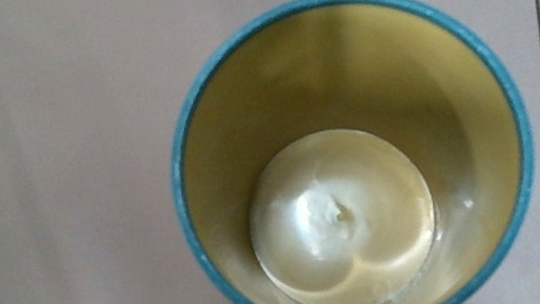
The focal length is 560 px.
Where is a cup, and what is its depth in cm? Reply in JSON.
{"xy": [352, 143], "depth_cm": 19.5}
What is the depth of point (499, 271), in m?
0.483
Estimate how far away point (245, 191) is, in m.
0.197
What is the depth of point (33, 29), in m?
0.501
